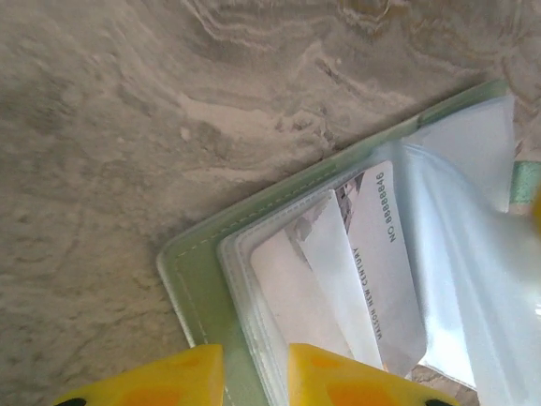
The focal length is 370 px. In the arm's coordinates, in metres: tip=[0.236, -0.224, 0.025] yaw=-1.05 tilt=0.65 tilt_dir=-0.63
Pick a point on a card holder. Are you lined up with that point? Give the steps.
Card holder: pixel (191, 291)
Spot straight below the gripper: (229, 343)
Error right in the image ≈ -0.011 m
Error up in the image ≈ 0.018 m
Image right, in the arm's axes = (cos(yaw), sin(yaw)) = (cos(-1.05), sin(-1.05)) = (0.498, -0.867)
Image up, in the arm's axes = (-sin(yaw), cos(yaw)) = (0.867, 0.498)
Move = error right · image right + error up · image up = -0.011 · (0.498, -0.867) + 0.018 · (0.867, 0.498) = (0.010, 0.019) m
New position = tip + move = (0.236, -0.224) + (0.010, 0.019) = (0.246, -0.205) m
Length of the move = √(0.010² + 0.019²) = 0.021 m
Lined up (within 0.02 m)? 0.021 ≥ 0.02, so no
